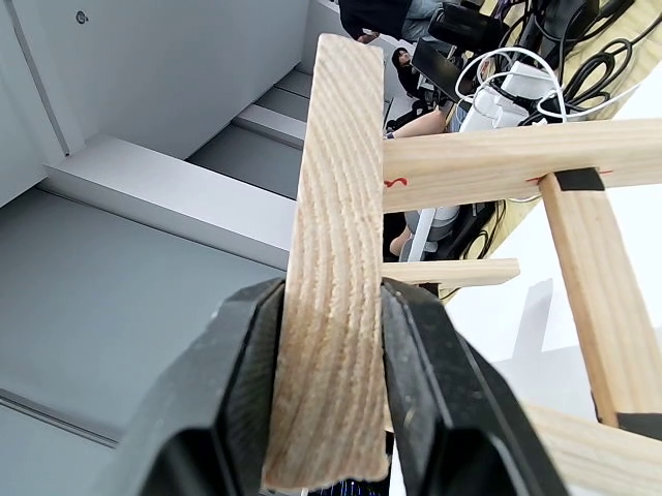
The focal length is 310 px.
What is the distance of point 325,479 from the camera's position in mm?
74

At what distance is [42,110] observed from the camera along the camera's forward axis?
162.4 cm

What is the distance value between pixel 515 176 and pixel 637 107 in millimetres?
302

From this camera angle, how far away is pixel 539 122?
1.382 feet

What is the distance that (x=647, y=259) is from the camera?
0.25 meters

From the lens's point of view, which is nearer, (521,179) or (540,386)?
(521,179)

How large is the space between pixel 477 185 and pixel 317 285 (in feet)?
0.32

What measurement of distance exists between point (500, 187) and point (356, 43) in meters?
0.09

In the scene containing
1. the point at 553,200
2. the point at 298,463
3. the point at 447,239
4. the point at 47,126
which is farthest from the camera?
the point at 47,126

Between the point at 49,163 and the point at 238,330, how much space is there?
2379mm

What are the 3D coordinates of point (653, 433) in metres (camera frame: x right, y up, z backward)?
(0.107, -0.055, -0.101)

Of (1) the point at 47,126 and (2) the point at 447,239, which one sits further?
(1) the point at 47,126

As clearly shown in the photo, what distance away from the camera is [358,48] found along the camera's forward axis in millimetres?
136

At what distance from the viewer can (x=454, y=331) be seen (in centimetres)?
6.6

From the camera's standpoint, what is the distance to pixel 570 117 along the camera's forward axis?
38.2cm

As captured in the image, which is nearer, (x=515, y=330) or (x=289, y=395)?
(x=289, y=395)

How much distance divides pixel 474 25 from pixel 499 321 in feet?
2.83

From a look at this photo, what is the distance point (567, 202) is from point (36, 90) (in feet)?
7.57

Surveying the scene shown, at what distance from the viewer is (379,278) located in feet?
0.30

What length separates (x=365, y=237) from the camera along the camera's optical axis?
0.321 feet

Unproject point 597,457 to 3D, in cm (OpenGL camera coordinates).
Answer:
(8.6, -6.1, -9.9)

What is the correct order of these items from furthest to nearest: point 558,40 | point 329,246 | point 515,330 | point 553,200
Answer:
1. point 558,40
2. point 515,330
3. point 553,200
4. point 329,246

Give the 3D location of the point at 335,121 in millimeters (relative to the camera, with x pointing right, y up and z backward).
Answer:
(2, 55, -119)
